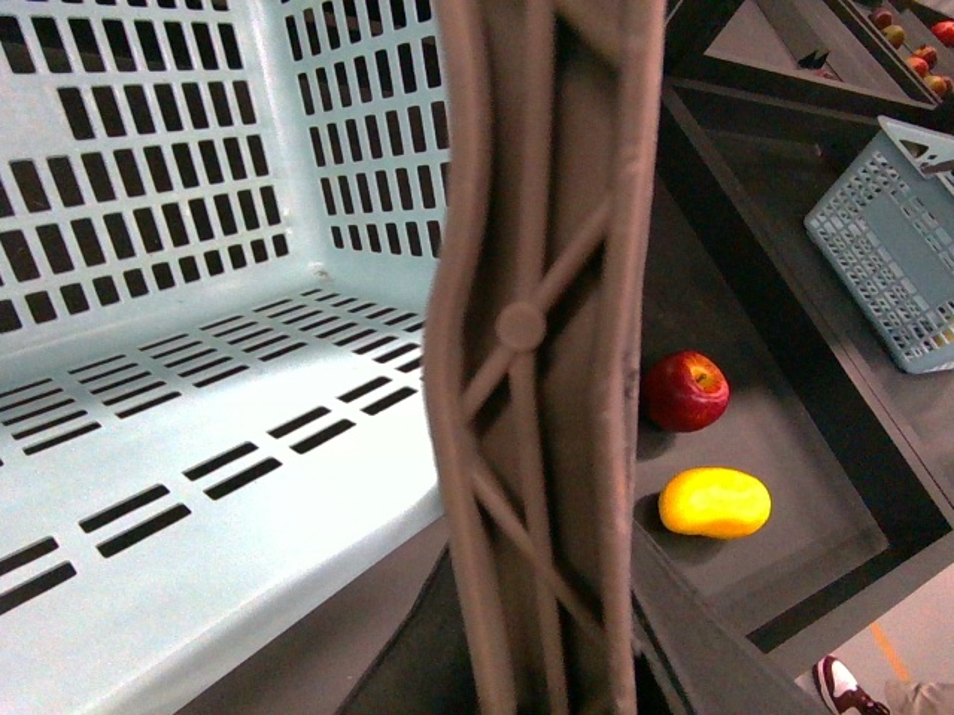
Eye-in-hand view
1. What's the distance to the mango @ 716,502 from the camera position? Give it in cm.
51.7 centimetres.
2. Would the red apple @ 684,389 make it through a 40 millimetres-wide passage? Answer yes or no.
No.
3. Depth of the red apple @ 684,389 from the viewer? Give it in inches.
22.3 inches.
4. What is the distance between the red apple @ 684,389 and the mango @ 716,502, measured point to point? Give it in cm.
10.9 centimetres.
